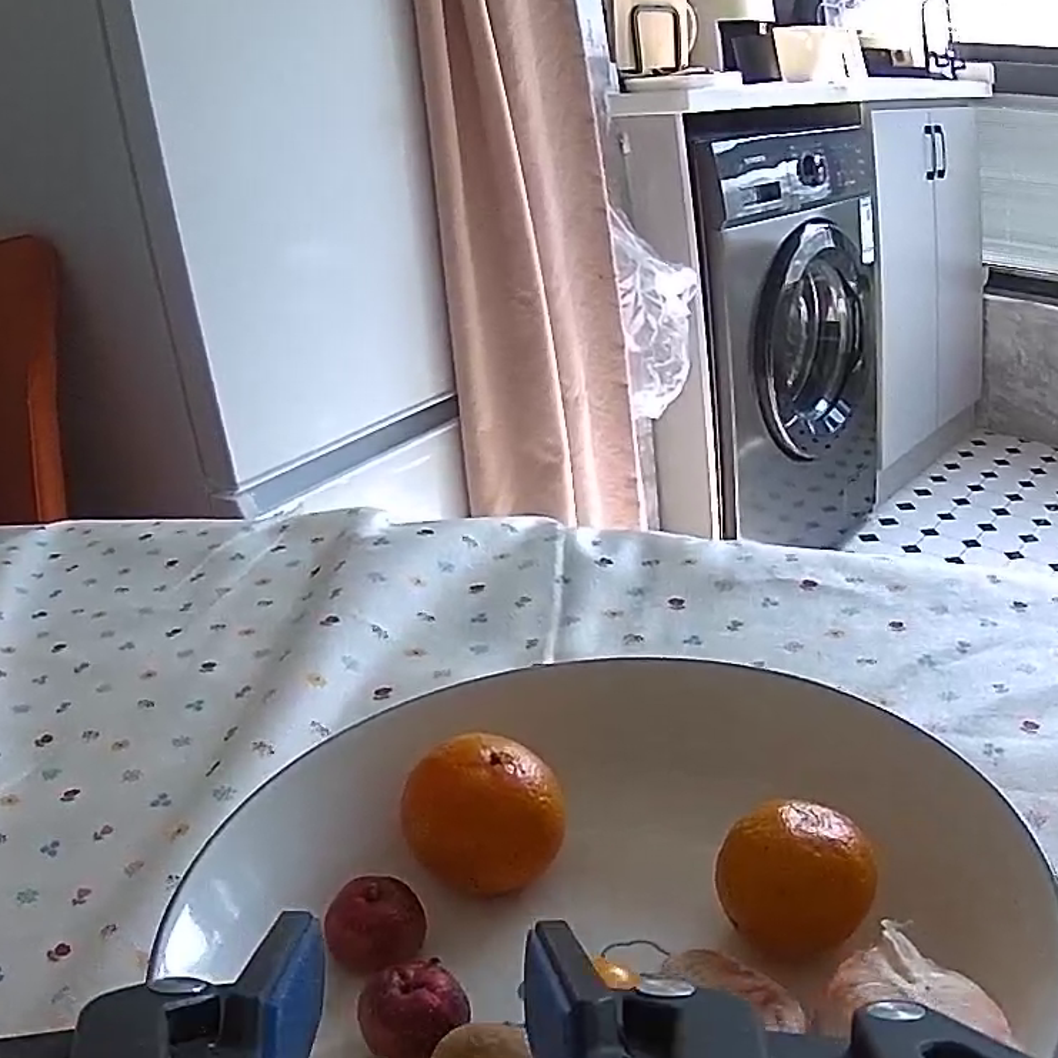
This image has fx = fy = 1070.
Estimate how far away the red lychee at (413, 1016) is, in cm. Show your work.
Physical size ≈ 2.1 cm
Endpoints: (372, 977), (440, 1041)
Size in pixels = √((440 − 372)² + (1041 − 977)²) = 93 px
Depth = focal length × physical size ÷ size in pixels = 1070 × 2.1 ÷ 93 = 24.2 cm
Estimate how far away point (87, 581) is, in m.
0.54
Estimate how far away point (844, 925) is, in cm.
23.2
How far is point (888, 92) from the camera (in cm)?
170.6
